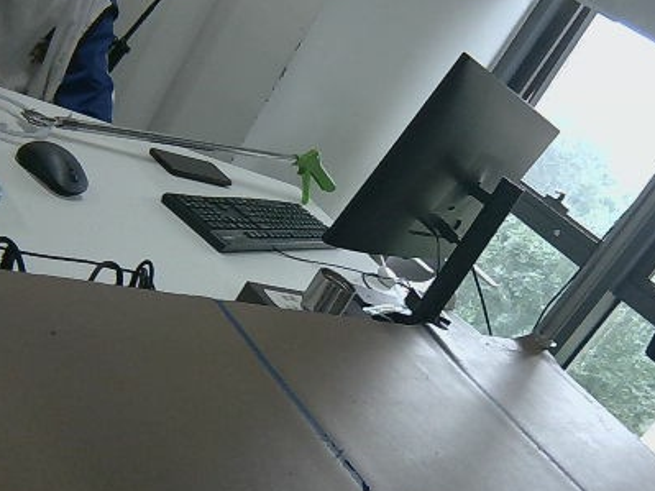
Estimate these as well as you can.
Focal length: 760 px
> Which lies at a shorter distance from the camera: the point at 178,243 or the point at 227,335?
point at 227,335
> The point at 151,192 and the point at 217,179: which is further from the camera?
point at 217,179
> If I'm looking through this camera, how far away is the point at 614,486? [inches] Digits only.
39.2
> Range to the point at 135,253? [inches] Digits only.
40.7
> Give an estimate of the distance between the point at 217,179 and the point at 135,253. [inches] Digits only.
18.5
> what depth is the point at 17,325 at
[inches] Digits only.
22.6
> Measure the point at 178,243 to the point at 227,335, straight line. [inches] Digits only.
16.9
